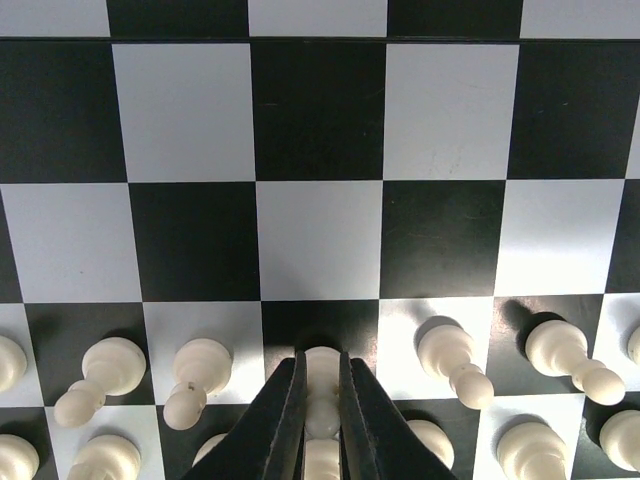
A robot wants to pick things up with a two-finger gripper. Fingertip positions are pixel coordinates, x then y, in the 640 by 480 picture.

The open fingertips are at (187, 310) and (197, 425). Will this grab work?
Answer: Yes

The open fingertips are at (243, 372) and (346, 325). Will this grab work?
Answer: No

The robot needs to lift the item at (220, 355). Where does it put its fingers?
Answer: [[196, 273], [204, 454]]

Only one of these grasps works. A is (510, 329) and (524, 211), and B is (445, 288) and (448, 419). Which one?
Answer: B

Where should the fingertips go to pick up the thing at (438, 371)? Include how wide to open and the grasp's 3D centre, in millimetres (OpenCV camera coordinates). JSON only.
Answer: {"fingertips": [[449, 407], [453, 301]], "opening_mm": 31, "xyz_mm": [34, 30, 104]}

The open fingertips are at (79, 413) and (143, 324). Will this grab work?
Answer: Yes

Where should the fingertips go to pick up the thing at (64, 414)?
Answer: [[49, 337], [158, 413]]

